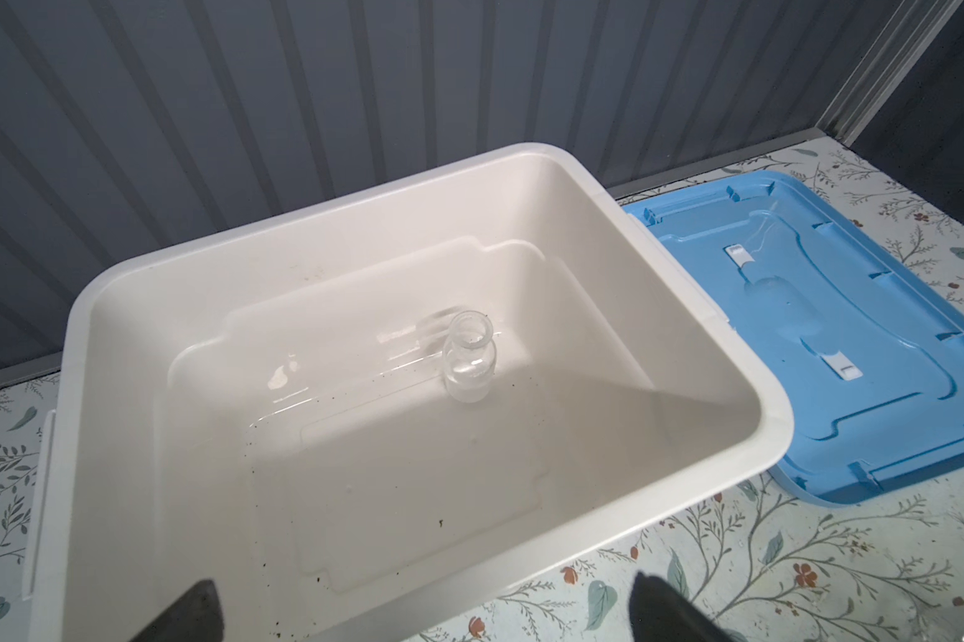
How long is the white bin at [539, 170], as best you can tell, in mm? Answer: 333
